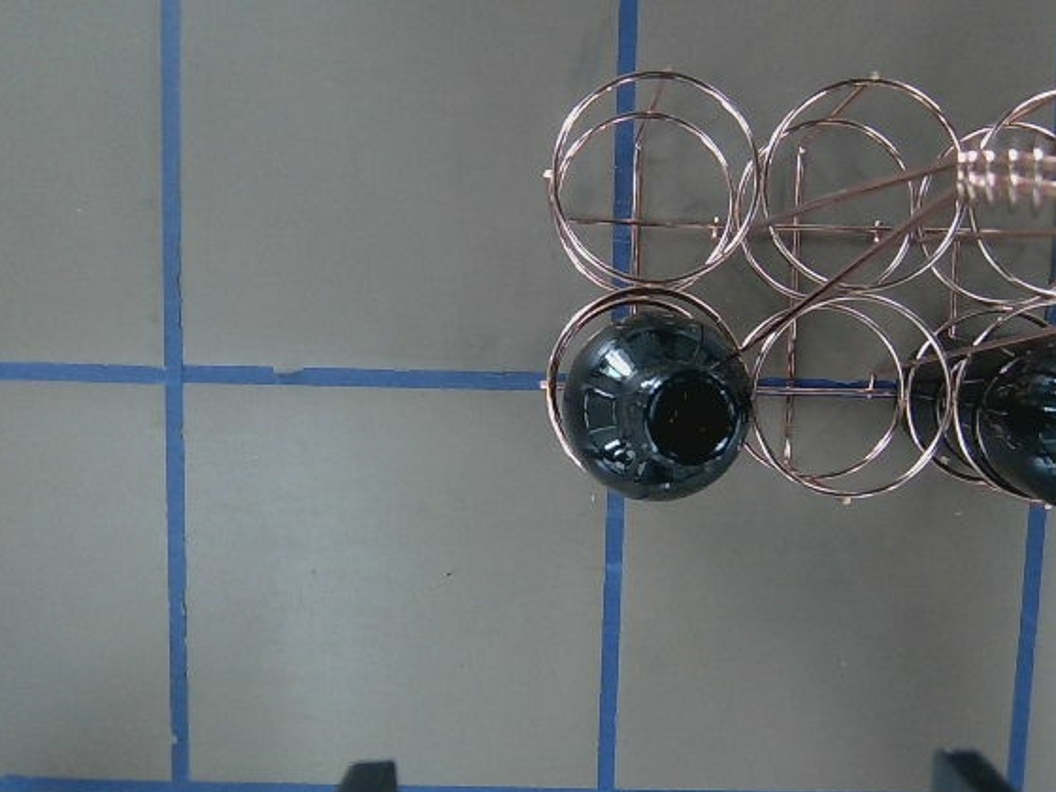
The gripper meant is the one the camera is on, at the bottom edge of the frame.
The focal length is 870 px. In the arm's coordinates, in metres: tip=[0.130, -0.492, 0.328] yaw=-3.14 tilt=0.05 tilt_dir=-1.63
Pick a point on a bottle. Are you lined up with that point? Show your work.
Bottle: pixel (655, 404)
Spot straight below the gripper: (616, 530)
Error right in the picture ~ 0.004 m
Error up in the picture ~ 0.068 m
Picture right, in the arm's axes = (cos(yaw), sin(yaw)) = (cos(-3.14), sin(-3.14)) = (-1.000, -0.002)
Picture up, in the arm's axes = (-sin(yaw), cos(yaw)) = (0.002, -1.000)
Move = error right * picture right + error up * picture up = 0.004 * (-1.000, -0.002) + 0.068 * (0.002, -1.000) = (-0.004, -0.068) m
New position = tip + move = (0.130, -0.492) + (-0.004, -0.068) = (0.126, -0.560) m
Length of the move = sqrt((-0.004)**2 + (-0.068)**2) = 0.068 m
Lined up (within 0.02 m)? 0.068 >= 0.02, so no
